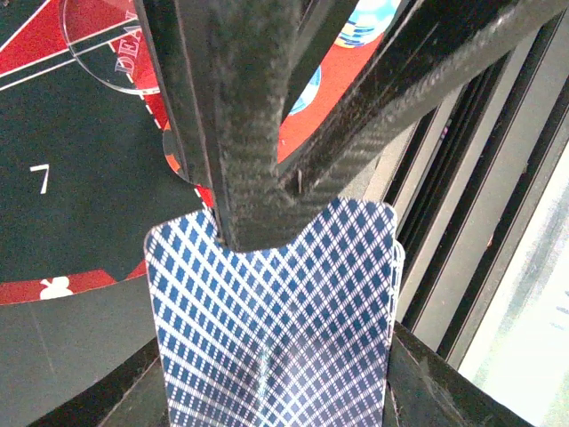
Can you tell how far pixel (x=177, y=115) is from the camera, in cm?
7.6 centimeters
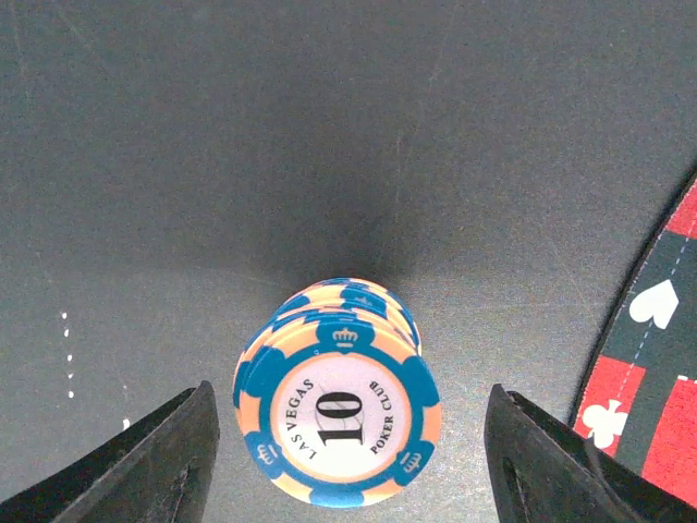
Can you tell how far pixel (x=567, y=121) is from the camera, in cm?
12.2 centimeters
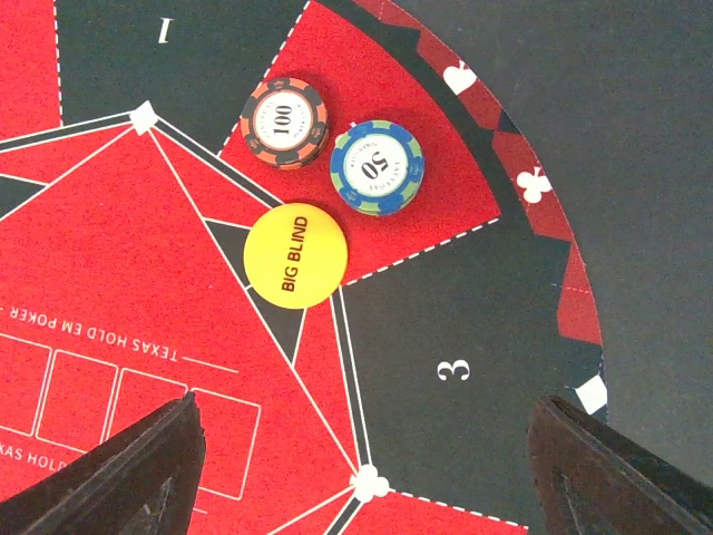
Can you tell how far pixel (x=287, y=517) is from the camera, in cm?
19.8 centimeters
